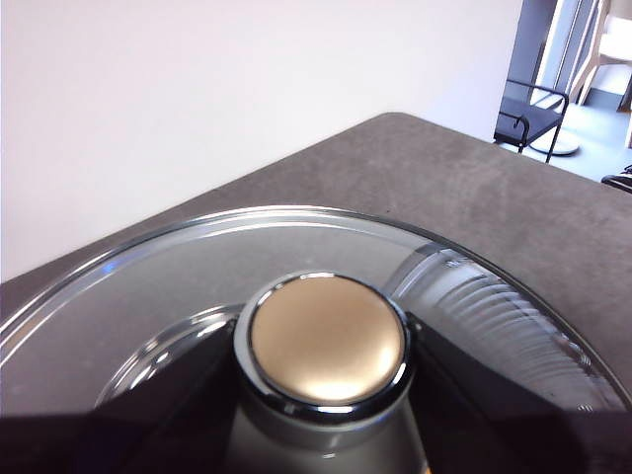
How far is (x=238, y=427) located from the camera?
4.03 inches

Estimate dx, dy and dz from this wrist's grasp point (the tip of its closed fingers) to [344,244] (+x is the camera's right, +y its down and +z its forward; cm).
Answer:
(0.9, -2.4, 5.9)

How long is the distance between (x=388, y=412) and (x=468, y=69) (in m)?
1.416

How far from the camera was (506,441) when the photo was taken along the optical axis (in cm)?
6.9

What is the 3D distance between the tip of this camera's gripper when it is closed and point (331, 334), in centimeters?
3.3

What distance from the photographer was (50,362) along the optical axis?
148 millimetres

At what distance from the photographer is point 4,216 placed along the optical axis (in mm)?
636

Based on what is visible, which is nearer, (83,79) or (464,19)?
(83,79)

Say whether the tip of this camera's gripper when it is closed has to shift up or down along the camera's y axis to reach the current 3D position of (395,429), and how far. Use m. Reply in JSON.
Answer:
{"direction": "down", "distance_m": 0.019}

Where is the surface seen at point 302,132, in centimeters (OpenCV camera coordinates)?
(-4.5, -22.6, 96.8)

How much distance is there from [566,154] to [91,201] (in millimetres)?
2468

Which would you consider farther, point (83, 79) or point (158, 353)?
point (83, 79)

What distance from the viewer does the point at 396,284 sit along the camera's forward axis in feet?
0.581

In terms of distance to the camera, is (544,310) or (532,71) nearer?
(544,310)

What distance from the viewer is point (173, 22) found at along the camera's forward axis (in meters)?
0.678

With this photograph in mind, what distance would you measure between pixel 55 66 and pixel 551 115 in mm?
2006

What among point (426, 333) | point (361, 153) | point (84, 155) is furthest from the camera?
point (361, 153)

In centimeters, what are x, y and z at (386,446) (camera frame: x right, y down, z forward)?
(1.5, 4.8, 10.4)

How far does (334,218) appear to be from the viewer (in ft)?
0.654

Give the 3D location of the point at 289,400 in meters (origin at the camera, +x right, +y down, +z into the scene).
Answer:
(-0.007, 0.032, 0.088)

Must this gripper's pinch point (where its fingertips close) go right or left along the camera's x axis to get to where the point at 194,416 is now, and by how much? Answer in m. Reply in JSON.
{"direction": "left", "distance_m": 0.025}

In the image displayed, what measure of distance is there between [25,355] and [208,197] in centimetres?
71.7

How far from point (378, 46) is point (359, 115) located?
153mm

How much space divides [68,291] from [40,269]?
25.14 inches

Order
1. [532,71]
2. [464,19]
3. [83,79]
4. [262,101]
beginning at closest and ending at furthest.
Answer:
[83,79] → [262,101] → [464,19] → [532,71]

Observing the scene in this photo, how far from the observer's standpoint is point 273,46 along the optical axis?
0.817m

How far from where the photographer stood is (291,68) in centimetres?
86.9
